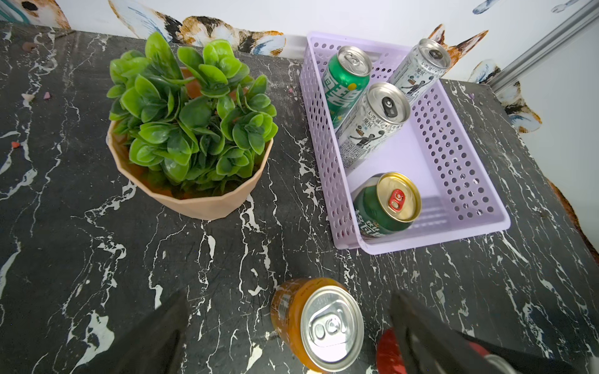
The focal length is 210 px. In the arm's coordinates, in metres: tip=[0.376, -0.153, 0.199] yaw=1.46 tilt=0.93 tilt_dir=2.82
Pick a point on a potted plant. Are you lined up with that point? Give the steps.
Potted plant: pixel (194, 129)
Where the gripper would land if it went straight down: (253, 292)
Offset right in the picture ≈ -0.066 m
Offset up in the picture ≈ 0.108 m
Picture right, in the arm's axes = (cos(yaw), sin(yaw)) = (cos(1.46), sin(1.46)) = (0.111, 0.994)
Picture up, in the arm's axes = (-sin(yaw), cos(yaw)) = (-0.994, 0.111)
Move = offset right × picture right + offset up × picture up = -0.066 × (0.111, 0.994) + 0.108 × (-0.994, 0.111) = (-0.115, -0.054) m
Goal = tip + move = (0.376, -0.153) + (-0.115, -0.054) = (0.261, -0.207) m
Distance to move = √((-0.115)² + (-0.054)²) = 0.127 m
Lined up (within 0.02 m)? 0.127 ≥ 0.02, so no
